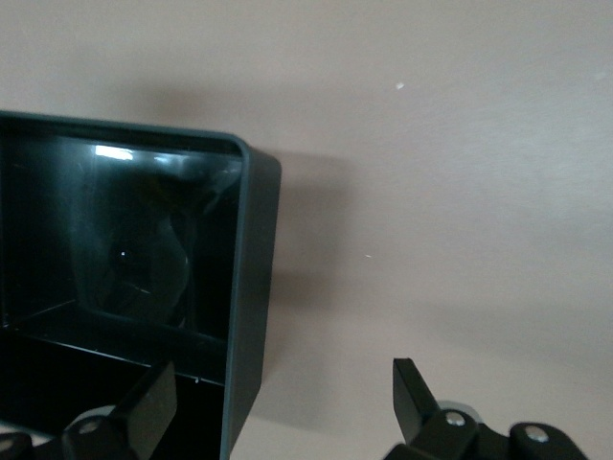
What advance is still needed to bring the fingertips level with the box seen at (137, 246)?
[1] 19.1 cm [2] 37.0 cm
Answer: [1] 19.1 cm
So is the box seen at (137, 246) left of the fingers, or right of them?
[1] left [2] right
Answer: [1] left
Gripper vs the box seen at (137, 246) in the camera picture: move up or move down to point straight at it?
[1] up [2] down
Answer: [1] up
